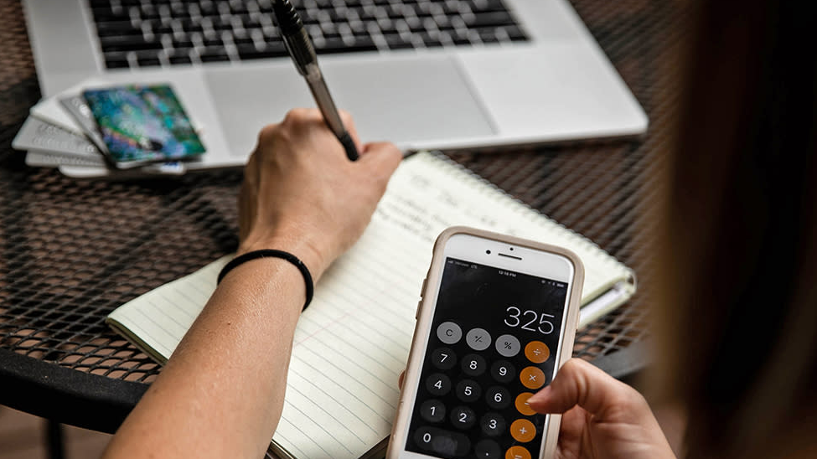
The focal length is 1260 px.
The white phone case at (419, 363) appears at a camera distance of 0.625 m.
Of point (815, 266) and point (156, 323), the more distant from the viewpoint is point (156, 323).
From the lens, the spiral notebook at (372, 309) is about 0.672 m away.
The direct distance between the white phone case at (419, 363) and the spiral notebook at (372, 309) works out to 0.060 m.
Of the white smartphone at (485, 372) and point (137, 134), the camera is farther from point (137, 134).
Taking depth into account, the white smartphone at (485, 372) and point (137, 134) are 0.268 m apart.
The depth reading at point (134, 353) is 0.657 m.
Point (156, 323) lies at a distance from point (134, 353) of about 0.020 m.
